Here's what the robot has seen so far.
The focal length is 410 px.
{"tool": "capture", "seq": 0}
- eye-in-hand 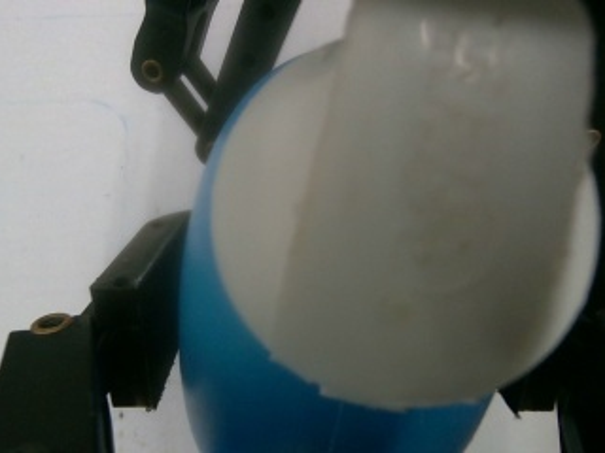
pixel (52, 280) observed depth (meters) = 0.284
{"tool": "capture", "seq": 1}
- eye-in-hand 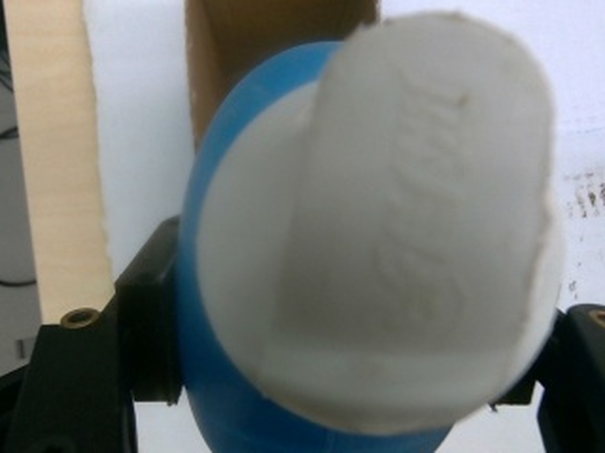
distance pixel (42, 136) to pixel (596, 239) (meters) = 0.516
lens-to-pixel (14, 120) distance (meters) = 1.052
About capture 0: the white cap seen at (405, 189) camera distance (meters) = 0.059
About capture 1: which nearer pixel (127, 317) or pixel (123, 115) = pixel (127, 317)
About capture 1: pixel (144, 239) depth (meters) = 0.367
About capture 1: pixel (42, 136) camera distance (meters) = 0.372
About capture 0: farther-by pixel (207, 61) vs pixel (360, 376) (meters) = 0.245
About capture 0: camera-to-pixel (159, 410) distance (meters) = 0.273
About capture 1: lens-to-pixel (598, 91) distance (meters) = 0.377
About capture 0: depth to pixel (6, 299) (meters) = 0.281
